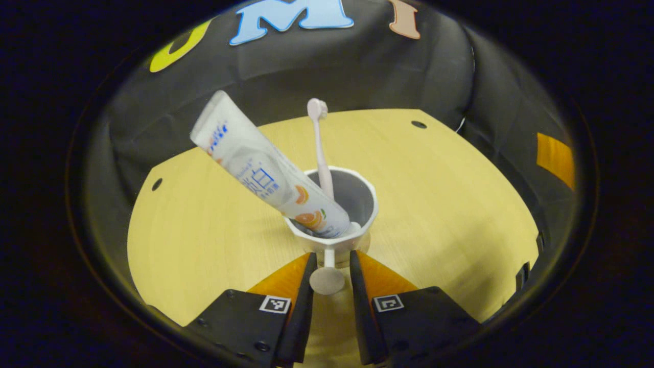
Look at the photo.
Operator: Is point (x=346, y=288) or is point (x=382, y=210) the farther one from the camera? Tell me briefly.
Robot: That would be point (x=382, y=210).
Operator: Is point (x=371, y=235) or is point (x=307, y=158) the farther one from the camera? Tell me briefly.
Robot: That would be point (x=307, y=158).
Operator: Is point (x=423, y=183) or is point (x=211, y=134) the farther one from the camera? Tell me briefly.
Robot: That would be point (x=423, y=183).
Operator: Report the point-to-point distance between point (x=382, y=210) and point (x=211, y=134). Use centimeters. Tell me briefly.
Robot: Somewhere around 25.1 cm.
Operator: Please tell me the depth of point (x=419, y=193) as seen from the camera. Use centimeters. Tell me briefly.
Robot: Around 27.4 cm.
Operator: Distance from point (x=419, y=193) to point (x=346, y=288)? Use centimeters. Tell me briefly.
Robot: I'd say 22.4 cm.
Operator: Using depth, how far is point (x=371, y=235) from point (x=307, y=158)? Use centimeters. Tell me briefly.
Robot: Somewhere around 22.1 cm.
